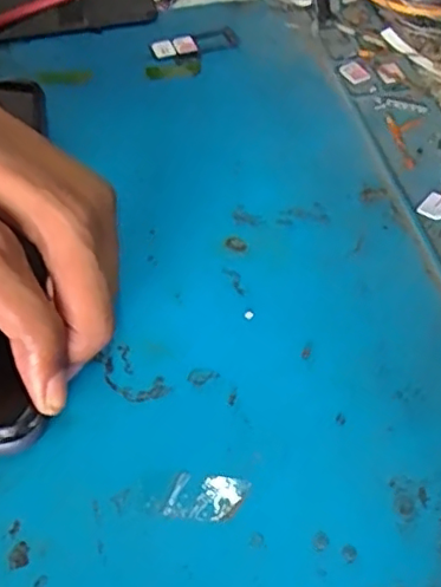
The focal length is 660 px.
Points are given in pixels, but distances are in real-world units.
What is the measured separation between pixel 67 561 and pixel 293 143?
17.8 centimetres

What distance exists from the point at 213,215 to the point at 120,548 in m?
0.123

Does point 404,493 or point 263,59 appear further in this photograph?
point 263,59

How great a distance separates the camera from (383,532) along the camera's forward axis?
154 mm

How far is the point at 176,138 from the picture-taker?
272 mm

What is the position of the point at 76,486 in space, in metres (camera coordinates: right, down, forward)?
(-0.037, 0.049, 0.164)

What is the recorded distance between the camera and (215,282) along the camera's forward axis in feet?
0.700

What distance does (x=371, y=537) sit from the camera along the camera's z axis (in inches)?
6.02

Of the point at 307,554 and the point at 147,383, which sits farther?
the point at 147,383

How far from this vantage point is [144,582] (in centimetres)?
14.6

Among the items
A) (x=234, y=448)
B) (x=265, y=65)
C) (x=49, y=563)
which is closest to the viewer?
(x=49, y=563)

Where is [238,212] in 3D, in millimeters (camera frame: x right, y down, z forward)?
(6, -28, 236)

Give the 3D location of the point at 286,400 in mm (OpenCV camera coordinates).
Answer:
(18, 30, 181)

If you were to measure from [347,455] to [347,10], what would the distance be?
9.43 inches

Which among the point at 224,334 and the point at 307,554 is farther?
the point at 224,334

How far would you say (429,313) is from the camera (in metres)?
0.201

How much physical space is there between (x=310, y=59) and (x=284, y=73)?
0.052ft

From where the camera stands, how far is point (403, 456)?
0.549 ft

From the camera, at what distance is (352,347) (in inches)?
7.54

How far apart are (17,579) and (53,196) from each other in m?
0.091

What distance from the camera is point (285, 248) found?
223mm

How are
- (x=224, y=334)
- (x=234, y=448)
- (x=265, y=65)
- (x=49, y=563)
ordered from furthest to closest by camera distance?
(x=265, y=65), (x=224, y=334), (x=234, y=448), (x=49, y=563)
